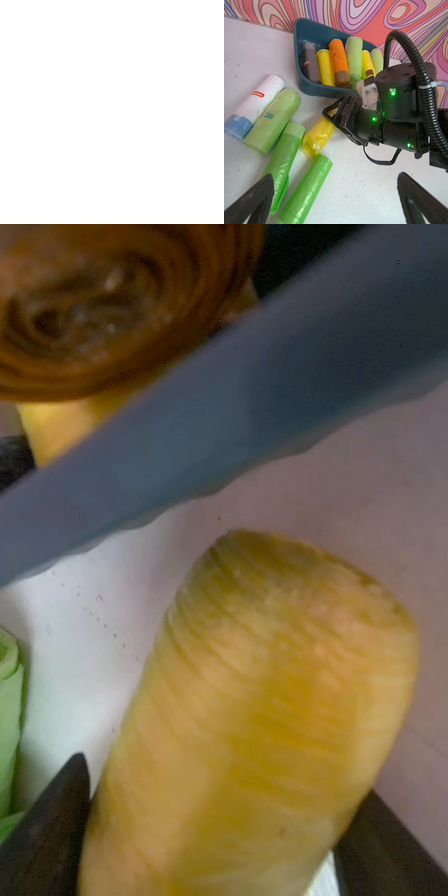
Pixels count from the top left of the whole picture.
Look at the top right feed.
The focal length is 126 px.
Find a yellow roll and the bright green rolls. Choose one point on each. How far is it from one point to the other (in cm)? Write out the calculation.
Yellow roll: at (319, 135), depth ≈ 26.6 cm
Bright green rolls: at (307, 186), depth ≈ 22.8 cm
Offset in the image plane ≈ 8.2 cm
Depth offset = 26.6 − 22.8 = 3.8 cm
Distance = √(offset in the image plane² + depth offset²) = √(8.2² + 3.8²) = 9.0 cm
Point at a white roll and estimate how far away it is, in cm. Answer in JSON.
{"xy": [258, 104], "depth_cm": 25.1}
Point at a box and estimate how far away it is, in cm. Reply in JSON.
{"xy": [309, 87], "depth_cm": 30.9}
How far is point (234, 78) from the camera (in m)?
0.294
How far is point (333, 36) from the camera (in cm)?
45.7
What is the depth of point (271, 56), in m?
0.365
